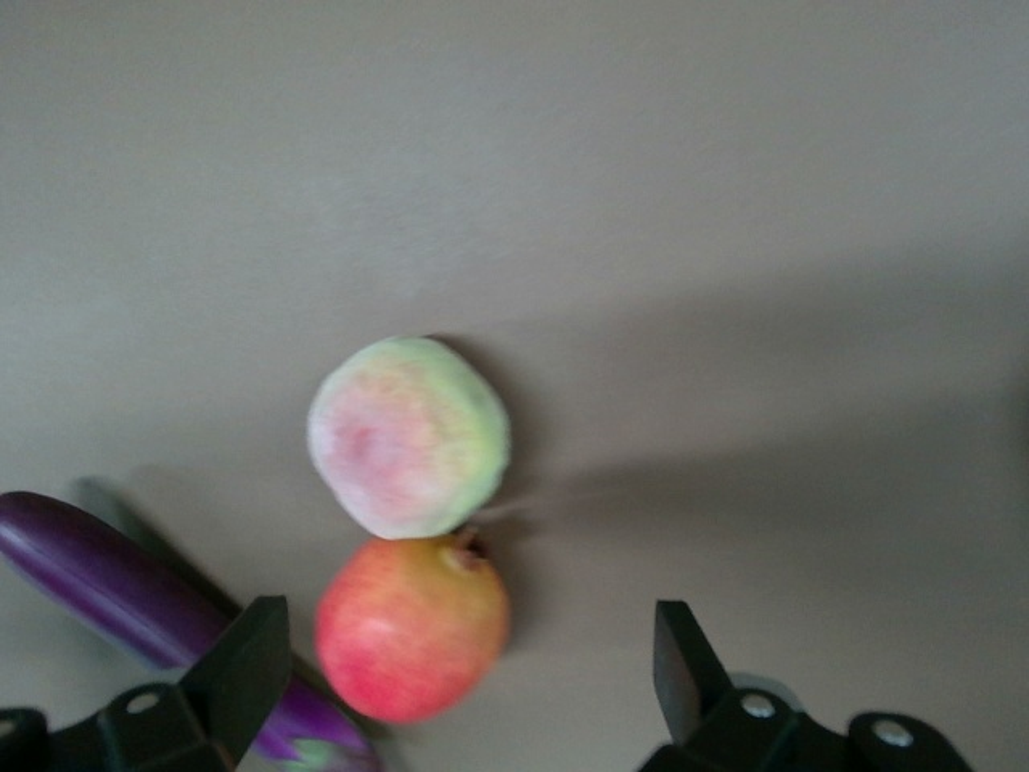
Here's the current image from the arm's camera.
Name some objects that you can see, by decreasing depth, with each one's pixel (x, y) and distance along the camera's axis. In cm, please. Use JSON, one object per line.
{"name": "purple eggplant", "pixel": [100, 574], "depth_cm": 28.8}
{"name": "pink green peach", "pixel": [405, 435], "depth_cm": 22.0}

